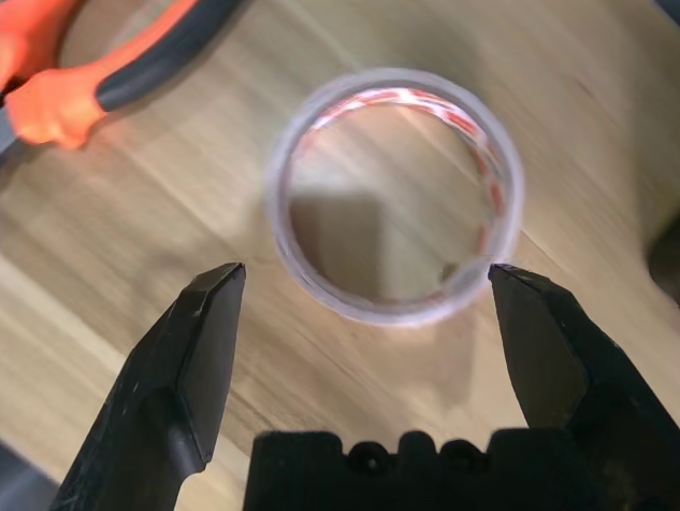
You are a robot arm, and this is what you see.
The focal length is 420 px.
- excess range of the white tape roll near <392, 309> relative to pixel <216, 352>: 60 mm
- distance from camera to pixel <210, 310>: 94 mm
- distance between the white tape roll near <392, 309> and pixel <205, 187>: 81 mm
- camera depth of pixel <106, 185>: 149 mm
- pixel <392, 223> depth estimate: 157 mm
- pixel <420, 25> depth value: 152 mm
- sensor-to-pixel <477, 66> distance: 154 mm
